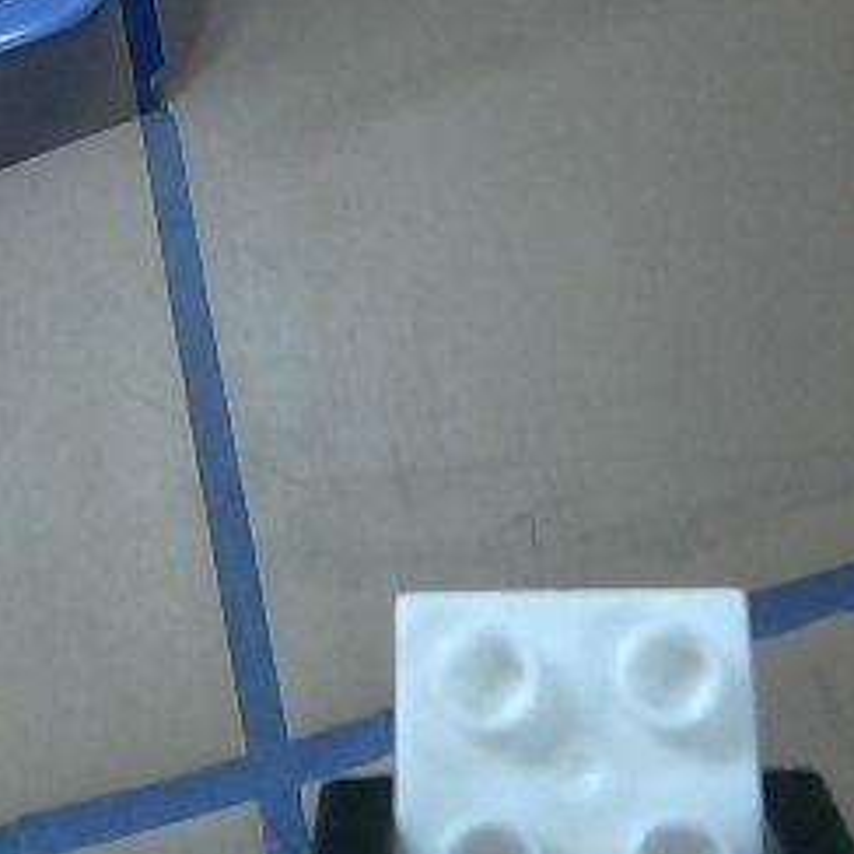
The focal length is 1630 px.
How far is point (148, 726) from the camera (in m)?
0.370
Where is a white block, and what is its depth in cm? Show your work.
Pixel: (579, 775)
Edges: (398, 783), (759, 778)
Size in pixels = sqrt((759 - 398)^2 + (783 - 778)^2) = 361 px
Real size: about 3.2 cm
Depth = focal length * real size / size in pixels = 1630 * 3.2 / 361 = 14.4 cm
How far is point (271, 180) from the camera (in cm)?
42.0
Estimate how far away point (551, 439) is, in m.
0.371
